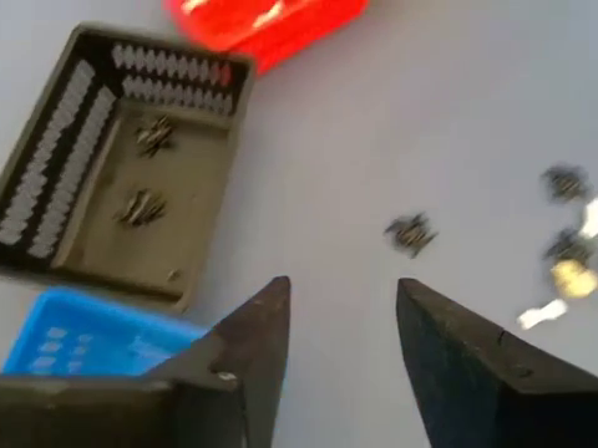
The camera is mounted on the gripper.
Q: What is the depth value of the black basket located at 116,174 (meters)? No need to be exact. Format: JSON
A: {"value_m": 0.26}
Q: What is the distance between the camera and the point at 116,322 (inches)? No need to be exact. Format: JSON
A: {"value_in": 8}
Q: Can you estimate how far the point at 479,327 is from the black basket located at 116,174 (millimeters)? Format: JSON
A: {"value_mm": 249}
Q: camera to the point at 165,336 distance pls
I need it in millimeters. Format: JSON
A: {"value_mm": 192}
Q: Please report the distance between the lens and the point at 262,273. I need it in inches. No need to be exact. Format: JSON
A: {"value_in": 10}
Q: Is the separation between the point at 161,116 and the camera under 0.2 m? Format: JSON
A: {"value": false}
